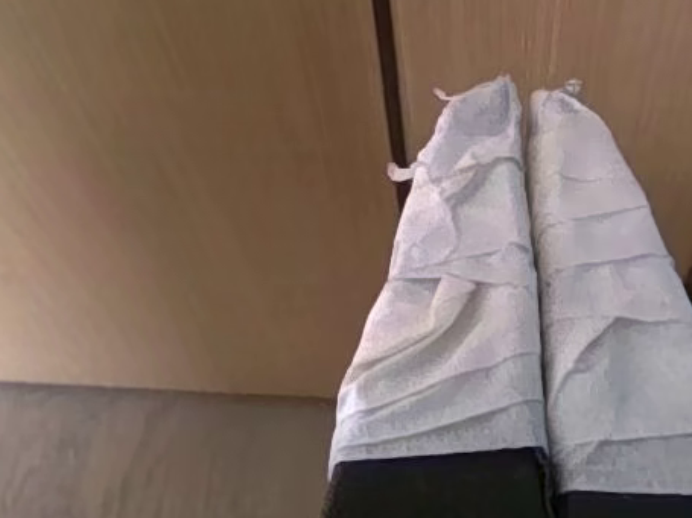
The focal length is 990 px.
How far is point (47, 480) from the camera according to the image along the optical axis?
0.79 meters

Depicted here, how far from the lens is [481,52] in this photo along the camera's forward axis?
1.294 feet

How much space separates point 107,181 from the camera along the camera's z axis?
0.52 metres

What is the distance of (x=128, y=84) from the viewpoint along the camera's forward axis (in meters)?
0.44

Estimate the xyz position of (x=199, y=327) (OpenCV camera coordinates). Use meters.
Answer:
(-0.095, 0.044, 0.675)

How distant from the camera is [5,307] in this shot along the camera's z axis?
2.218 feet

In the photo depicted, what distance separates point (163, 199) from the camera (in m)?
0.53

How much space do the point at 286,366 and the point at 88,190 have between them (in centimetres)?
24.4

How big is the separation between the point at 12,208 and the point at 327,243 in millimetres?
173

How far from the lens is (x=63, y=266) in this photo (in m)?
0.61

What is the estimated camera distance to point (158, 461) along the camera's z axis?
78.3 cm

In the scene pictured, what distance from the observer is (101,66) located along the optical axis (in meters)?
0.43

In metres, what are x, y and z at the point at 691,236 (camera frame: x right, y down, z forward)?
(0.182, -0.012, 0.506)

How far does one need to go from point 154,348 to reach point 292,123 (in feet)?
1.02

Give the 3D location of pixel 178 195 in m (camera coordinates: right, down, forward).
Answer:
(-0.085, -0.034, 0.521)
